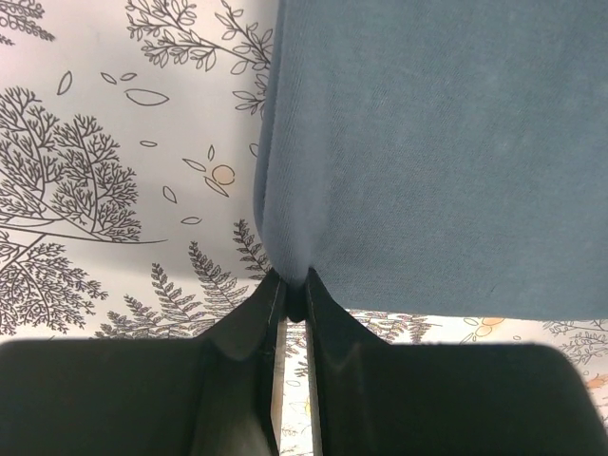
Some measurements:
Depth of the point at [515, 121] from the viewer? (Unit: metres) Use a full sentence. The camera is separated from the point at [515, 121] by 0.111 m.
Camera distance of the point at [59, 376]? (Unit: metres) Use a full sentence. From where the picture was taken, the point at [59, 376] is about 0.031 m away.
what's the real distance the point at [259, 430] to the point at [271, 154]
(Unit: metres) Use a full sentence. distance from the point at [259, 430] to the point at [271, 154] is roughly 0.074 m
